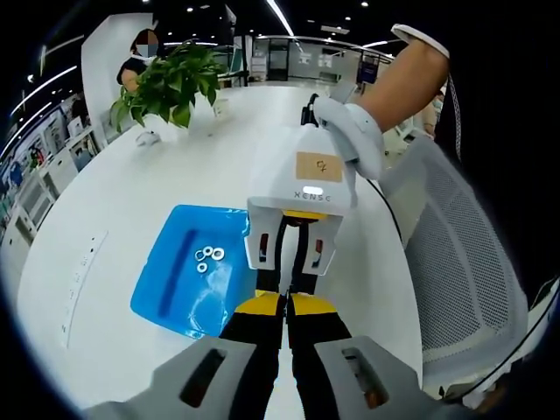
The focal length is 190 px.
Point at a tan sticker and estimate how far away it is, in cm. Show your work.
Position in the image: (319, 166)
Opposite edges: (296, 165), (341, 168)
Size in pixels = √((341 − 296)² + (168 − 165)²) = 45 px
True size ≈ 2.5 cm
Depth = focal length × true size / size in pixels = 190 × 2.5 / 45 = 10.6 cm
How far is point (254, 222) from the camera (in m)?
0.16
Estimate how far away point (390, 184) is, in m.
0.37
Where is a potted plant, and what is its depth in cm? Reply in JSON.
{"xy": [170, 83], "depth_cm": 32.0}
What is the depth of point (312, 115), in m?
0.13
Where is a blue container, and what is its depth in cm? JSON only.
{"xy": [189, 302], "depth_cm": 19.5}
